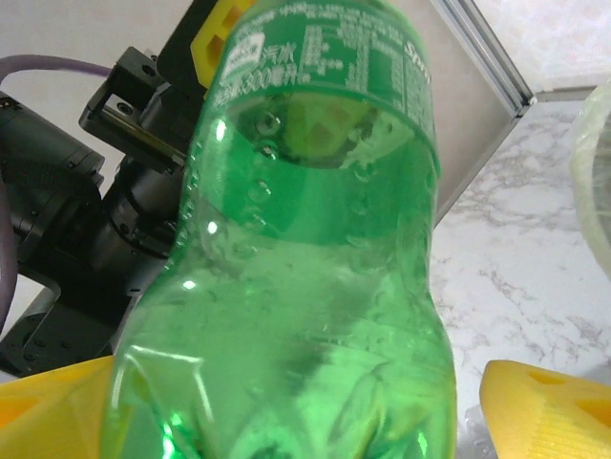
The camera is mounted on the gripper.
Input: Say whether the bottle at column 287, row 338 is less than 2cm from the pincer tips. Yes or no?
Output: No.
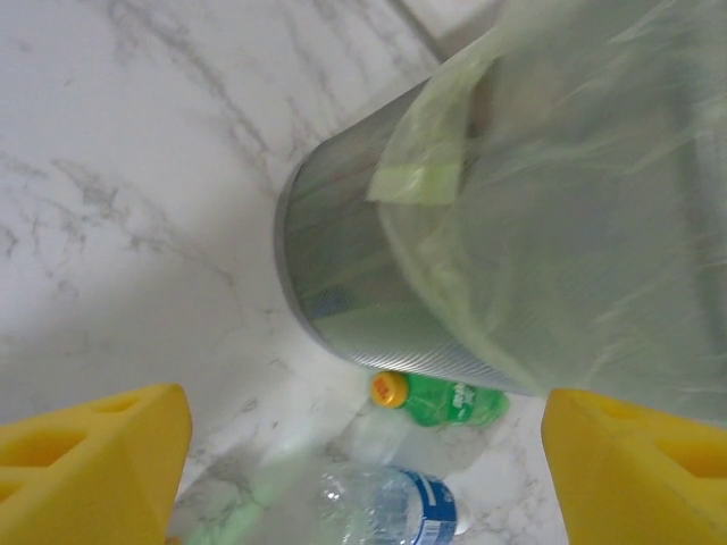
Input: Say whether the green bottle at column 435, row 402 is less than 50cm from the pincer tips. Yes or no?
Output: Yes.
